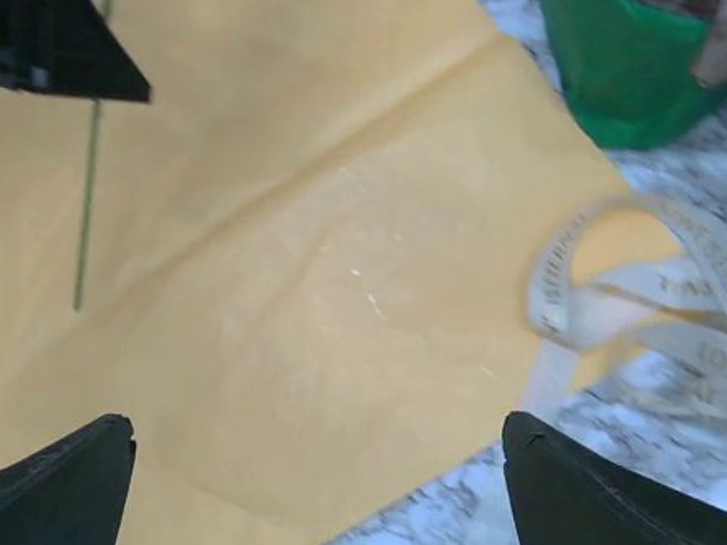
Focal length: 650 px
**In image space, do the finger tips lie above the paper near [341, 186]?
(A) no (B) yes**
A

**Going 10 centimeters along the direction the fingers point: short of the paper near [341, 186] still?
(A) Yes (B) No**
A

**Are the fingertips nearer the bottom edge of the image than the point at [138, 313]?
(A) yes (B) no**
A

